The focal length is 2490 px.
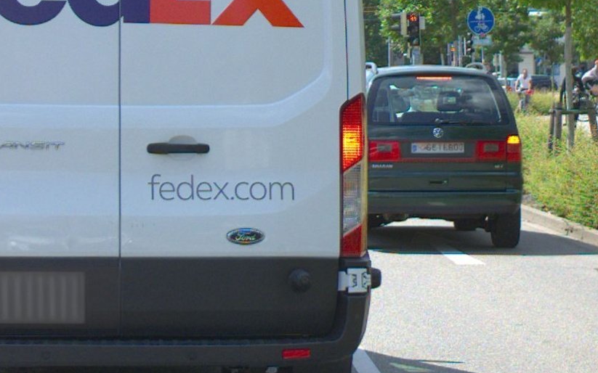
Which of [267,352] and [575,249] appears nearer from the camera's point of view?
[267,352]

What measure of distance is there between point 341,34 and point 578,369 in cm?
468

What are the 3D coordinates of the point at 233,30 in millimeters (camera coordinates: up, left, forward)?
(576, 243, 9271)

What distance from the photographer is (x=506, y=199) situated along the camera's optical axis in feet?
75.7

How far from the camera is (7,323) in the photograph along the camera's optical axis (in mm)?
9182

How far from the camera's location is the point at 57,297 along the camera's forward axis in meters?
9.24

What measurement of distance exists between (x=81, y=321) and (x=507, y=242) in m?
15.6

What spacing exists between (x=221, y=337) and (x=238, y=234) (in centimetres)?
39

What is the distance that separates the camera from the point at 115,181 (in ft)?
30.2

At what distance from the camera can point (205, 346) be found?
30.2 feet

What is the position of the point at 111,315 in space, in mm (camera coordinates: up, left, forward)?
(-477, 699, 9263)

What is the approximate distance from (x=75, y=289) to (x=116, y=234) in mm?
254

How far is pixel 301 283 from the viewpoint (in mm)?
9261

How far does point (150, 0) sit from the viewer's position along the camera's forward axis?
923 cm

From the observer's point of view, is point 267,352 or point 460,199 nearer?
point 267,352

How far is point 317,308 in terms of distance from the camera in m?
9.27

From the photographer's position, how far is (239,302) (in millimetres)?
9185

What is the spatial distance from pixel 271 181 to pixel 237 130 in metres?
0.23

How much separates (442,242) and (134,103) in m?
15.5

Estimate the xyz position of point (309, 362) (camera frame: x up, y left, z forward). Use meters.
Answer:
(-0.63, -0.04, 8.92)
